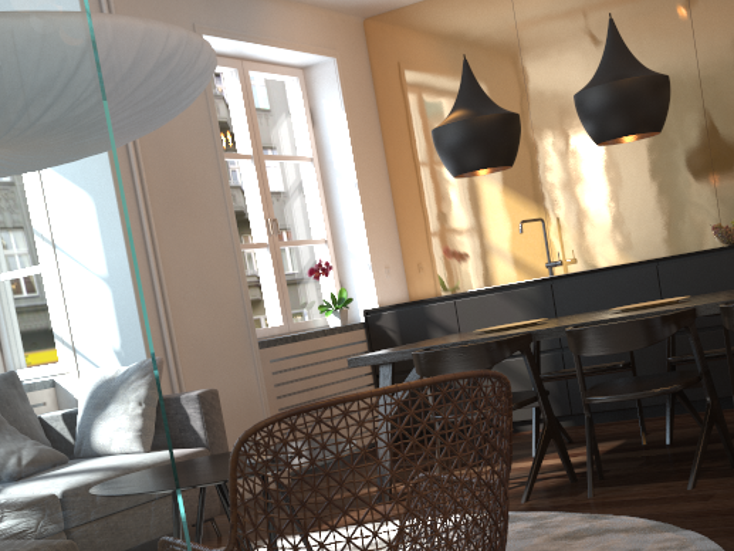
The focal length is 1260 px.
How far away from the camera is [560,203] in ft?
26.4

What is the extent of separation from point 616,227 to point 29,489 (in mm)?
6424

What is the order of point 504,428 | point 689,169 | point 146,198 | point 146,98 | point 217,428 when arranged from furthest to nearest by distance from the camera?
1. point 689,169
2. point 146,198
3. point 217,428
4. point 146,98
5. point 504,428

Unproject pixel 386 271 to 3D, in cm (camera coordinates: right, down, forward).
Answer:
(13, -2, 838)

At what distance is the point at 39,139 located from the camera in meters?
1.77

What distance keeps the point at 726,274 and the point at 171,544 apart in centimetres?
564

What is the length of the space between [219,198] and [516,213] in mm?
2198

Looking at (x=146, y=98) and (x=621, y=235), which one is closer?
(x=146, y=98)

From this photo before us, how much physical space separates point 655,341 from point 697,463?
1.65ft

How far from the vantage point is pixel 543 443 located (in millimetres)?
5187

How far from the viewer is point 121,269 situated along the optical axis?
5.64ft

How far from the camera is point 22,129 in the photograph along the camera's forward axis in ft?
5.86

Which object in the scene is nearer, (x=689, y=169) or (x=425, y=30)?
(x=689, y=169)

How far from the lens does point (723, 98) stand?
755 centimetres

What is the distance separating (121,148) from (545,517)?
2.91m

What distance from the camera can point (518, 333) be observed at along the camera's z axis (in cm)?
526

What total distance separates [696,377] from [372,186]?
386cm

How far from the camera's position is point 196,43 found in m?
3.29

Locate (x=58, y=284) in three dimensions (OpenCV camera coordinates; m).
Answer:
(-0.43, 0.01, 1.78)

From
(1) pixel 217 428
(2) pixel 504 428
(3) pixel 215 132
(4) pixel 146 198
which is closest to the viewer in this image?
(2) pixel 504 428

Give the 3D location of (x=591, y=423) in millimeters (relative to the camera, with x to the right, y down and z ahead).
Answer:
(926, 611, 5152)

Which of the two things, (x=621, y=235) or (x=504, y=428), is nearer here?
(x=504, y=428)

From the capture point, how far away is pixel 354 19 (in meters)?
8.56
